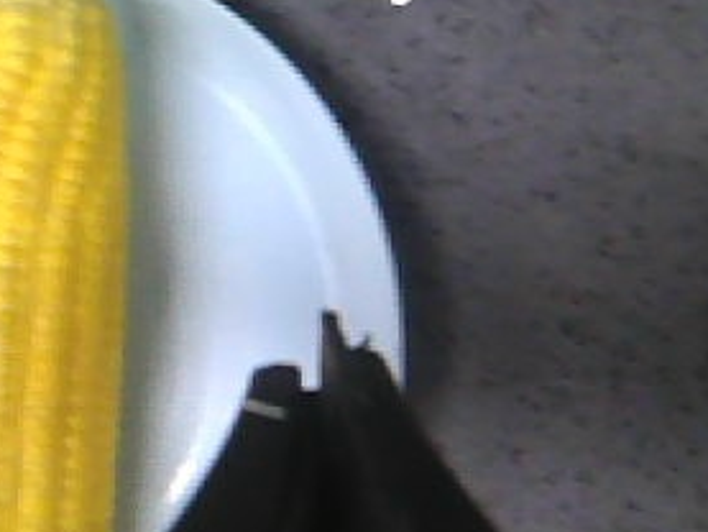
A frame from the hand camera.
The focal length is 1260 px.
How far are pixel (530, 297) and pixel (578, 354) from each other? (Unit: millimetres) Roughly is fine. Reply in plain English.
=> Close to 15 mm.
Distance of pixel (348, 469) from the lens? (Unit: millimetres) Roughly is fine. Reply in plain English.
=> Around 94 mm.
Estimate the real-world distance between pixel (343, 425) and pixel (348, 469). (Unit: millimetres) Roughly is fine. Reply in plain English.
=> roughly 7 mm
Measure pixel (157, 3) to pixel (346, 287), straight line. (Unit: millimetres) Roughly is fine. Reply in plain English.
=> roughly 72 mm
